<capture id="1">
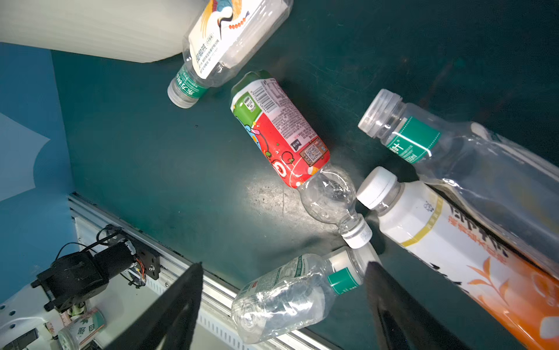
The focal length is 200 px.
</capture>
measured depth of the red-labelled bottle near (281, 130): 0.199 m
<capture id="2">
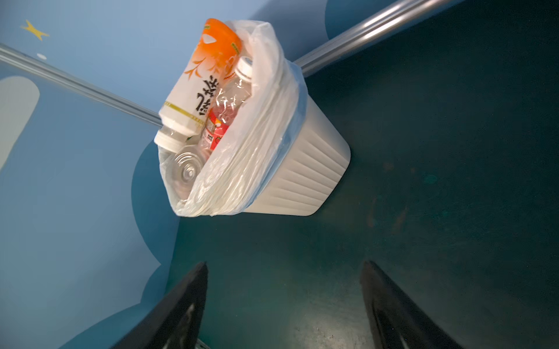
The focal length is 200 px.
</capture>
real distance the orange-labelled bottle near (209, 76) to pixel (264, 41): 0.105 m
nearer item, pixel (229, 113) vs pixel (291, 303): pixel (229, 113)
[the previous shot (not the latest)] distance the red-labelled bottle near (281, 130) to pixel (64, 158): 0.734 m
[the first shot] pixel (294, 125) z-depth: 0.201 m
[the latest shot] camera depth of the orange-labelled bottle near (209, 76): 0.284 m
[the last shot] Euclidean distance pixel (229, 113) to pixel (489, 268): 0.416 m
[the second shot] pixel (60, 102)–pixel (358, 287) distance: 1.022 m
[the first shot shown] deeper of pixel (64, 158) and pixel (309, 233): pixel (64, 158)
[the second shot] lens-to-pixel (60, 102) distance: 0.663 m
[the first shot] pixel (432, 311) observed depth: 0.231 m
